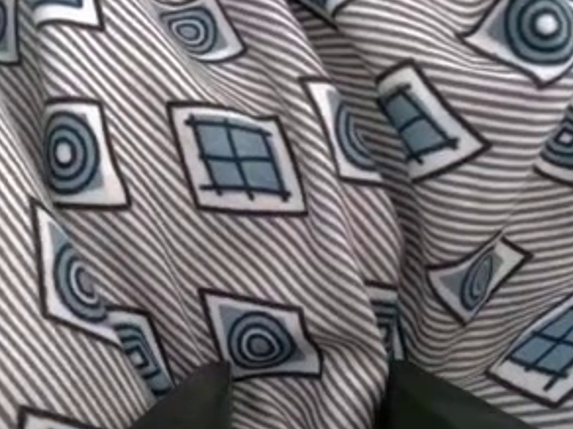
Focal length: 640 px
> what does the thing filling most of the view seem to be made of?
it looks like thin, soft woven fabric.
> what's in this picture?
a close-up of rumpled striped fabric with blue circle and grid patches printed on it, with dark gripper tips at the bottom edge.
> Tell me the distance between pixel x=289, y=167 and the cloth at x=305, y=353. Tell me briefly.
roughly 32 mm
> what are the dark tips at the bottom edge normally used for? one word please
gripping
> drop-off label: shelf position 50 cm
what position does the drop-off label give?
50 cm
